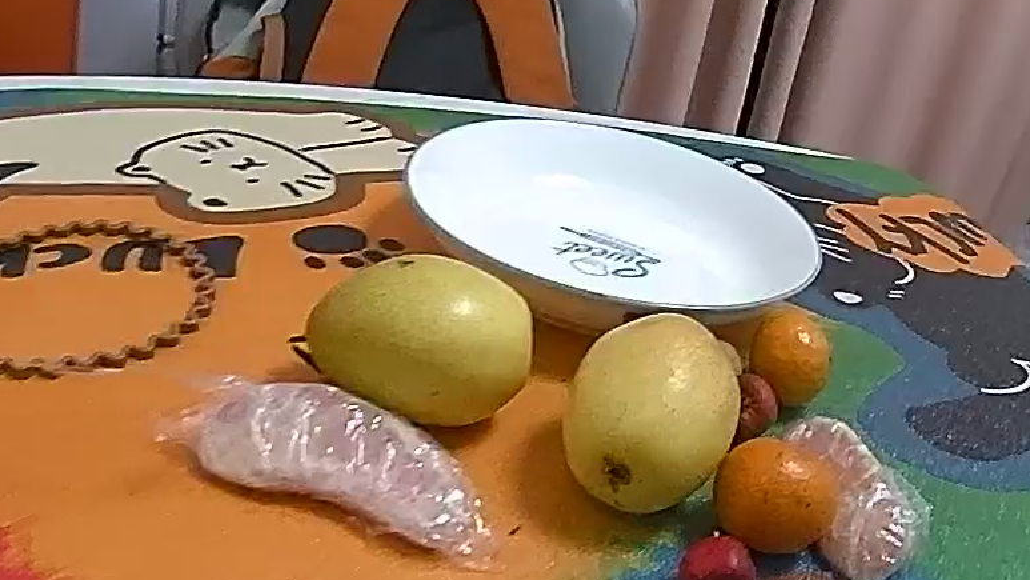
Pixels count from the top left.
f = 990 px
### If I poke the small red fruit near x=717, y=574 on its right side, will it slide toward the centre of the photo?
yes

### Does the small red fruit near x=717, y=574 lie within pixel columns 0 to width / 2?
no

